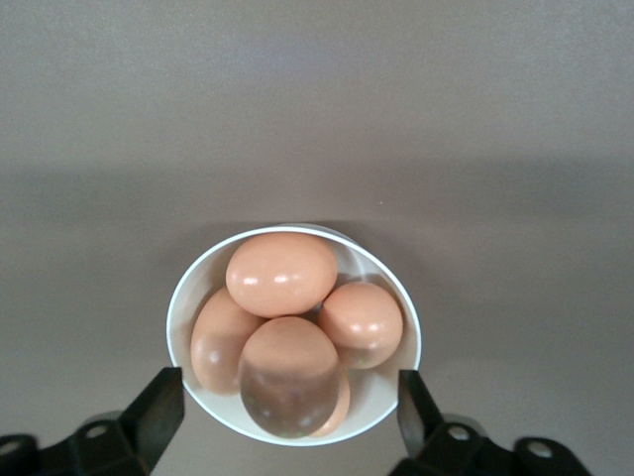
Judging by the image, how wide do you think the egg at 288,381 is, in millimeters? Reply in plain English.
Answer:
The width of the egg at 288,381 is 42 mm.
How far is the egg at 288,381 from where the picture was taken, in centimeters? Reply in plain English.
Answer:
The egg at 288,381 is at a depth of 15.0 cm.
